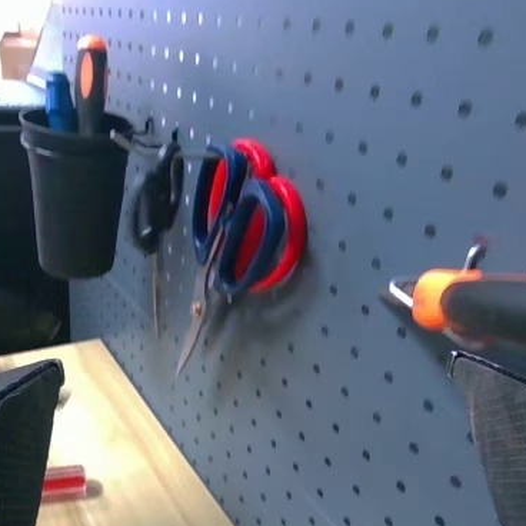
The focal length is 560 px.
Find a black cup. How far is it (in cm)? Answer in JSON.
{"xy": [77, 170], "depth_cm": 40.6}
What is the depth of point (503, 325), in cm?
16.9
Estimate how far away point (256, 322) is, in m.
0.362
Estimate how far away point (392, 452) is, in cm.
27.6
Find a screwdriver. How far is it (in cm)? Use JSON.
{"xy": [90, 90], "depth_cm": 40.4}
